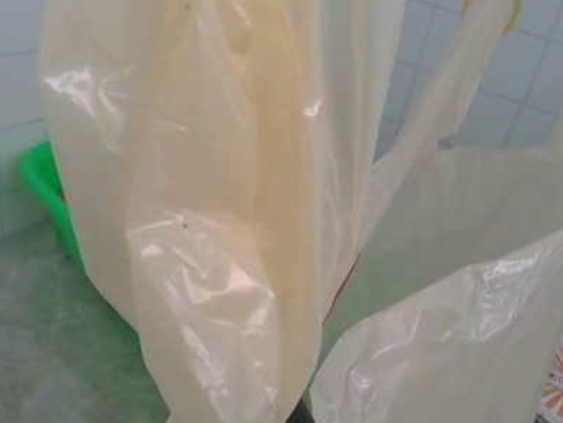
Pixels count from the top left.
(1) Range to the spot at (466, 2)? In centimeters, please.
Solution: The depth is 70.4 centimeters.
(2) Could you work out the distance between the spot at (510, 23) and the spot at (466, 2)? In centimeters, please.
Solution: I get 6.6 centimeters.
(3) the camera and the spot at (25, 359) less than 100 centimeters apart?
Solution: yep
